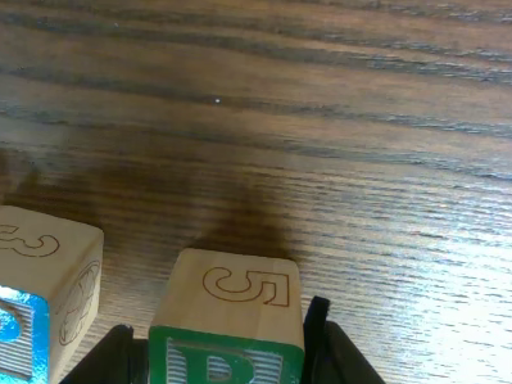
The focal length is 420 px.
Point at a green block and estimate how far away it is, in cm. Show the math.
Position in the image: (225, 378)
Edge pixels: (151, 376), (298, 383)
Size in pixels = sqrt((298 - 151)^2 + (383 - 376)^2) = 147 px
Actual size: about 2.9 cm
Distance = focal length * actual size / size in pixels = 420 * 2.9 / 147 = 8.3 cm
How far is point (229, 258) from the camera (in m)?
0.103
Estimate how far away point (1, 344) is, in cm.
9.1
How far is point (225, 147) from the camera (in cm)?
9.6
